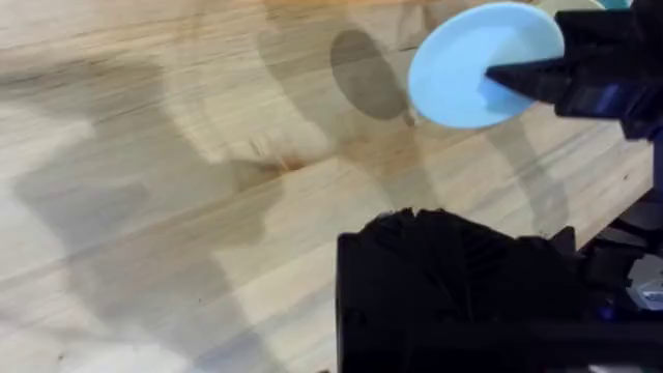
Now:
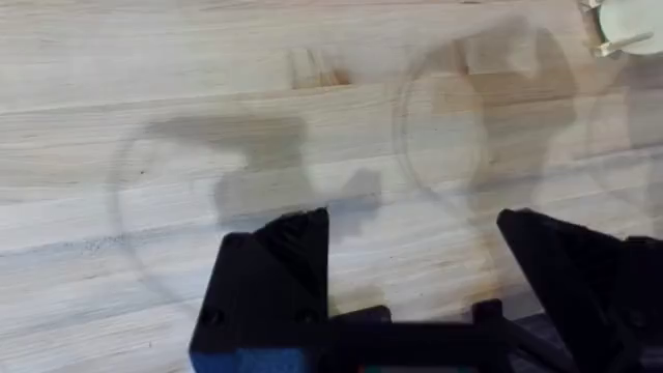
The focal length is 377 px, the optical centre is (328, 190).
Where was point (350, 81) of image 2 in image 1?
[302, 163]
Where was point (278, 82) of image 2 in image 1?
[221, 188]
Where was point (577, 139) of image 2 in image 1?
[505, 161]
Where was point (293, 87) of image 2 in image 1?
[239, 190]
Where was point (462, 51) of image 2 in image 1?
[405, 104]
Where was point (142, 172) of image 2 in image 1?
[64, 357]
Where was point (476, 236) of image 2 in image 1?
hidden
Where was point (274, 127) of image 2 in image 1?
[226, 243]
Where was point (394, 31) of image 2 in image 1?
[338, 97]
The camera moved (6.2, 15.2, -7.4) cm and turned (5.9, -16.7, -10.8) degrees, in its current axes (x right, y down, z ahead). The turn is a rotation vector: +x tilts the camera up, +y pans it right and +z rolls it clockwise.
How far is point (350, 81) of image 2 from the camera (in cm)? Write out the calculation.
Same point in image 1: (302, 163)
Lens distortion: small
Corrected for the turn = (302, 163) rotated by (-5.9, 16.7, 10.8) degrees = (415, 208)
Disparity in y = 208 − 81 = 127 px
Pixels from centre = 208 − 190 = 18 px
Depth = (focal length × move down − pixels from centre × move ahead) / disparity = (377 × 15.2 − 18 × (-7.4)) / 127 = (5730.4 − (-133.2)) / 127 = 5863.6 / 127 = 46.2 cm
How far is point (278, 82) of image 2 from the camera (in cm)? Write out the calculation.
Same point in image 1: (221, 188)
Lens distortion: small
Corrected for the turn = (221, 188) rotated by (-5.9, 16.7, 10.8) degrees = (332, 217)
Disparity in y = 217 − 82 = 135 px
Pixels from centre = 217 − 190 = 27 px
Depth = (focal length × move down − pixels from centre × move ahead) / disparity = (377 × 15.2 − 27 × (-7.4)) / 135 = (5730.4 − (-199.8)) / 135 = 5930.2 / 135 = 43.9 cm
